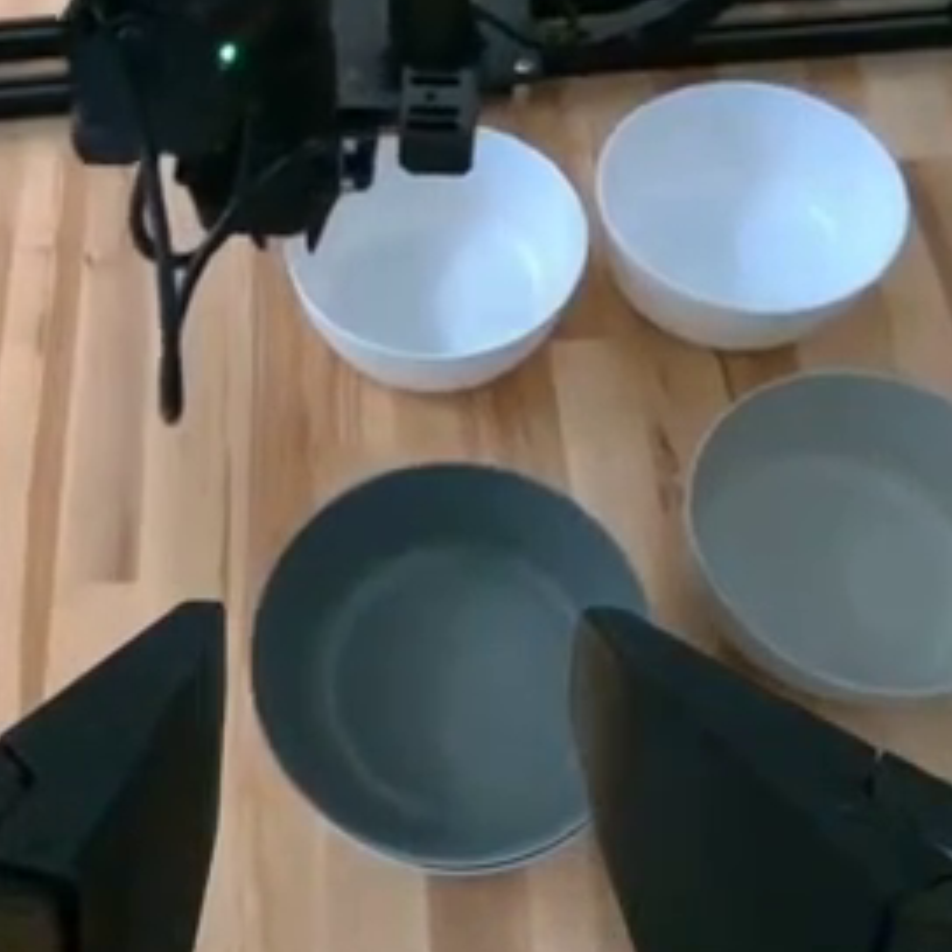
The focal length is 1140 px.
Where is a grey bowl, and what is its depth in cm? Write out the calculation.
Position in the image: (442, 572)
Opposite edges: (385, 854), (487, 469)
Size in pixels = sqrt((487 - 385)^2 + (854 - 469)^2) = 398 px
True size: about 16.7 cm
Distance from the camera = focal length * true size / size in pixels = 1140 * 16.7 / 398 = 47.8 cm
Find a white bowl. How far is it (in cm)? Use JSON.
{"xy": [747, 176], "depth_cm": 64.5}
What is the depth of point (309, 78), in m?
0.438
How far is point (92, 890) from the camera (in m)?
0.061
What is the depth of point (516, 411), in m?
0.612
